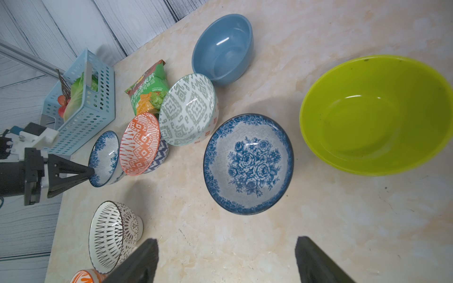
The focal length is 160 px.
With depth held fixed, what translation aligns the gripper with the lime-green bowl at [375, 115]? Answer: right by 167 millimeters, up by 40 millimeters
What forward distance along the gripper's pointing direction separates the fingertips from the lime-green bowl at [375, 115]? Answer: about 113 millimeters
